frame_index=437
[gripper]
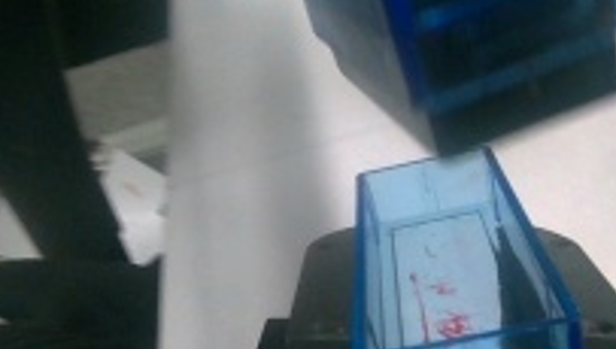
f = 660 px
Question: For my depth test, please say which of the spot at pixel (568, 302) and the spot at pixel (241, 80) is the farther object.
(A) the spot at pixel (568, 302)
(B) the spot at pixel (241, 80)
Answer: B

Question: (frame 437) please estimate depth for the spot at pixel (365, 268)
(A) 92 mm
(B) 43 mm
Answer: A

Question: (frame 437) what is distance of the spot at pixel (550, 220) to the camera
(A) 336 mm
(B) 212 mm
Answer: B

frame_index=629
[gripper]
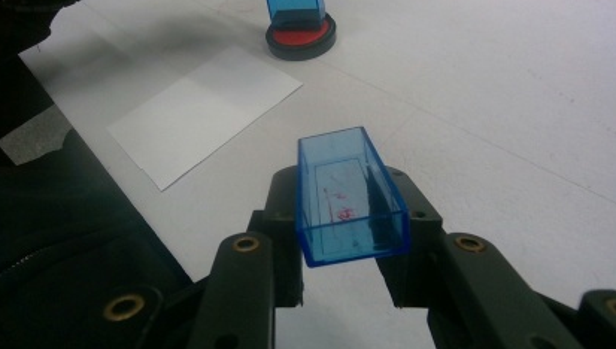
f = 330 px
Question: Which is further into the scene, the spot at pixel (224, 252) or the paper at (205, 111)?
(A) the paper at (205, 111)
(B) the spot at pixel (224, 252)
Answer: A

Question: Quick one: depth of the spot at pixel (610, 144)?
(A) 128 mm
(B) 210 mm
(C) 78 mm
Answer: B

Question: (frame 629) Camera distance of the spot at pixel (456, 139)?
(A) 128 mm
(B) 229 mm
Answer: B

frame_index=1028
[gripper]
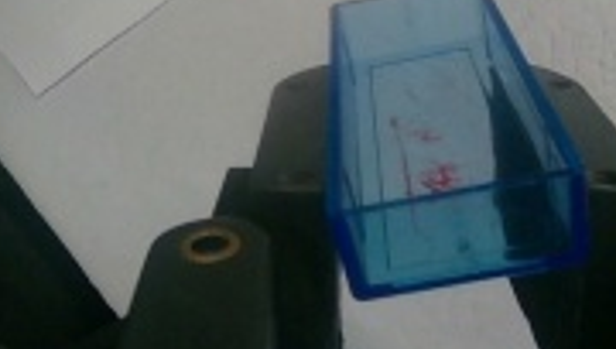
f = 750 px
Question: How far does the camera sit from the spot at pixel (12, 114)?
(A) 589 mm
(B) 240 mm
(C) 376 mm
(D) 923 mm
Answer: B

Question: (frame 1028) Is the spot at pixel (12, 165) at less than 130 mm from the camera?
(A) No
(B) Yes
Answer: A

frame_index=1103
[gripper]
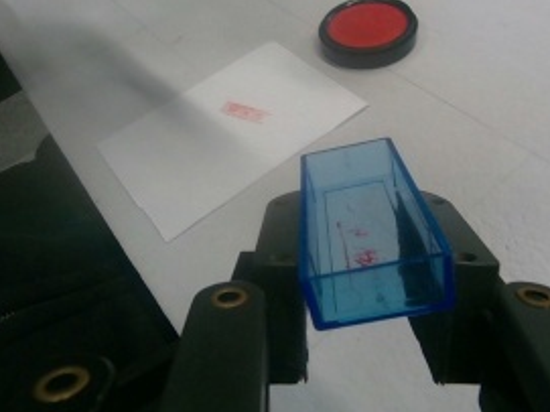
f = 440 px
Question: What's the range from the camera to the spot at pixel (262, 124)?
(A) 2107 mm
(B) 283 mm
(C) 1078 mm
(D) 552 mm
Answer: B

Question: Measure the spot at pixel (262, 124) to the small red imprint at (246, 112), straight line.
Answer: 17 mm

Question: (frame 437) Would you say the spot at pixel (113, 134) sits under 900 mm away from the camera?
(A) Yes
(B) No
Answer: B

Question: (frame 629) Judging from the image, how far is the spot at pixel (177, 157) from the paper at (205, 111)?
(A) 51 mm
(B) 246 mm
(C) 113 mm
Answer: A

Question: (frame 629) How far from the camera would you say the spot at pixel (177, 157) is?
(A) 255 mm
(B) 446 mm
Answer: A

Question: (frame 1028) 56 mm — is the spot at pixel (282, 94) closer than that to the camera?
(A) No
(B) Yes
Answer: A

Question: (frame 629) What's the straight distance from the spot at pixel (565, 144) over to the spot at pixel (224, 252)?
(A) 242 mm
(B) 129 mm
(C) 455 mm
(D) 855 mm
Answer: A

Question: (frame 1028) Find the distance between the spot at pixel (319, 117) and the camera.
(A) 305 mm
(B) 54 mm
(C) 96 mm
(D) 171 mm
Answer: C

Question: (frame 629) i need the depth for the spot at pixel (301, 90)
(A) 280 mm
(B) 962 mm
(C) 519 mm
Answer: A

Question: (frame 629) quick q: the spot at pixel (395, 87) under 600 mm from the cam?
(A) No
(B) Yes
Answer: B

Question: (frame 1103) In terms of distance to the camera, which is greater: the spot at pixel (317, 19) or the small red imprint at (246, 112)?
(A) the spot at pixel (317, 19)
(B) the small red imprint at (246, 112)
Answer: A

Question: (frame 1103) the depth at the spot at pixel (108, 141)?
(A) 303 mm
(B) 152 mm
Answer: A

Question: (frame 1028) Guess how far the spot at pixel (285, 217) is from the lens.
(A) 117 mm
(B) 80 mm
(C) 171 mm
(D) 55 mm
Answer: B

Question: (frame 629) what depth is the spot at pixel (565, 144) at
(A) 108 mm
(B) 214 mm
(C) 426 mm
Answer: B

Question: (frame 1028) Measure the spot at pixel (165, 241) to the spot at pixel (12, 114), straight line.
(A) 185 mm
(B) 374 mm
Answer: A

